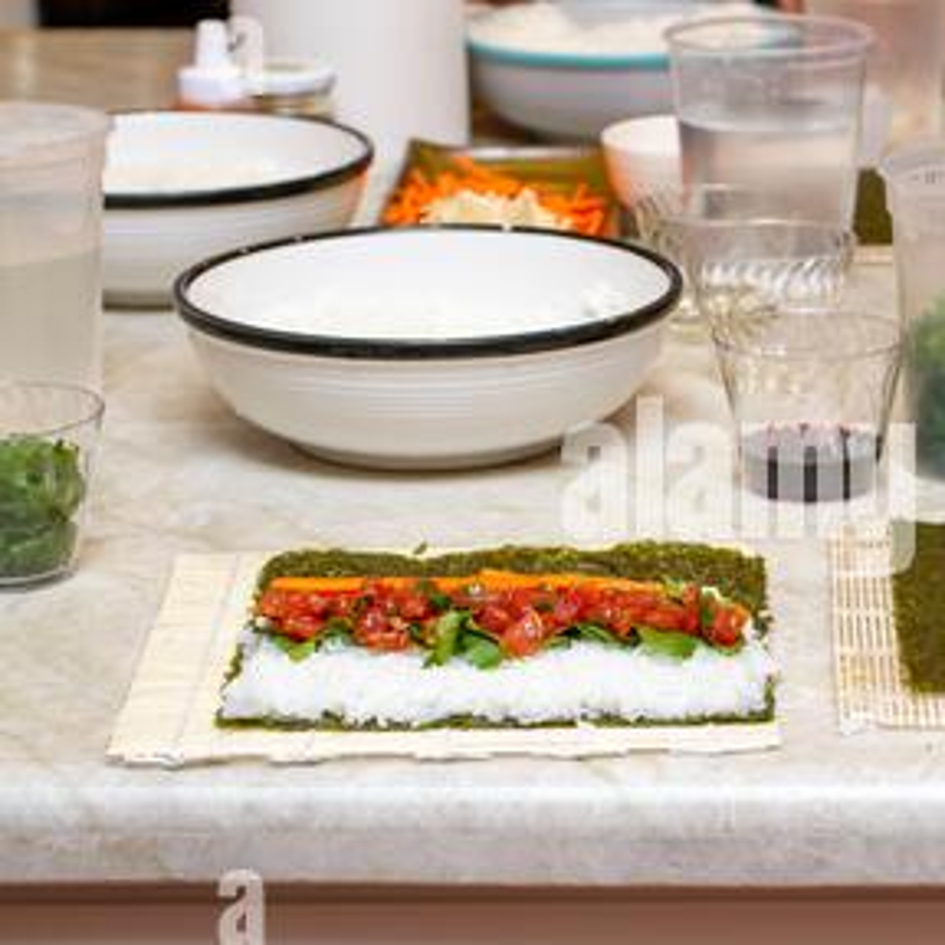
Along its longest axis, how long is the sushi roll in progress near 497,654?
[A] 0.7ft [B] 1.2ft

[A] 0.7ft

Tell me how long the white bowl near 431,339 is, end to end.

0.7ft

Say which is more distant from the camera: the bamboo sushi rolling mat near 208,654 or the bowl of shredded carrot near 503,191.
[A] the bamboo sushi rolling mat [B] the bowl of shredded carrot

[B] the bowl of shredded carrot

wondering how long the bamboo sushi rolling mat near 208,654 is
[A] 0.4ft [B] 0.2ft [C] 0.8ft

[C] 0.8ft

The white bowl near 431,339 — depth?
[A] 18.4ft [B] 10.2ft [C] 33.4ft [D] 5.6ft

[D] 5.6ft

